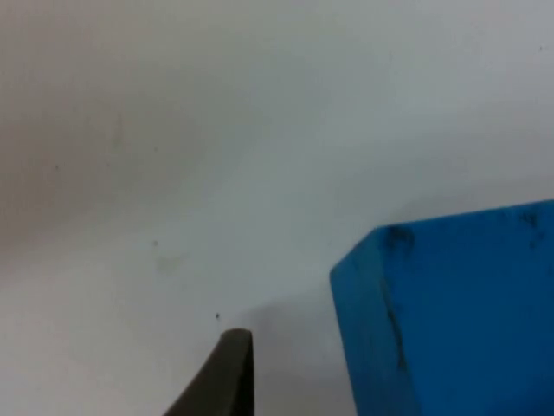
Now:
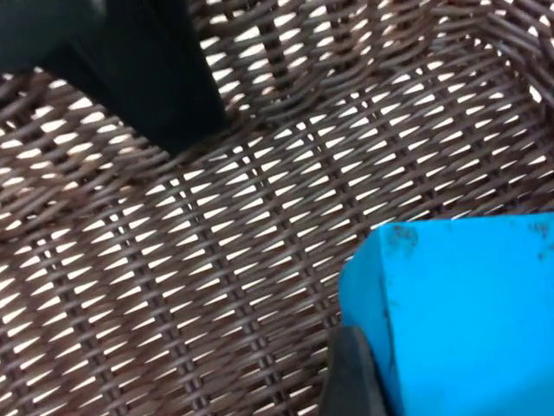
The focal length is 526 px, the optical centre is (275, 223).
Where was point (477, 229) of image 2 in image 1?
moved
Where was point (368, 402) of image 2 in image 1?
on the gripper
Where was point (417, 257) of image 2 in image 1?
moved
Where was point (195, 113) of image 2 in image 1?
out of view
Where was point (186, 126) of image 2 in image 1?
out of view
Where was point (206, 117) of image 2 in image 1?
out of view
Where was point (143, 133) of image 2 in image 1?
moved
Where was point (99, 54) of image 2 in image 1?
out of view
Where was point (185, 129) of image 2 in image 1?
out of view
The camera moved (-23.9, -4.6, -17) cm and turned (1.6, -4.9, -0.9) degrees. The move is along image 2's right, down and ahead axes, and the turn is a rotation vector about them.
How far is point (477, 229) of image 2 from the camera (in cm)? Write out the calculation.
Same point in image 1: it moved, so can't triangulate
Depth ≈ 10.2 cm
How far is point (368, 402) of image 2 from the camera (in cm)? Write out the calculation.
Same point in image 1: it moves with the camera, so can't triangulate
Depth ≈ 8.2 cm
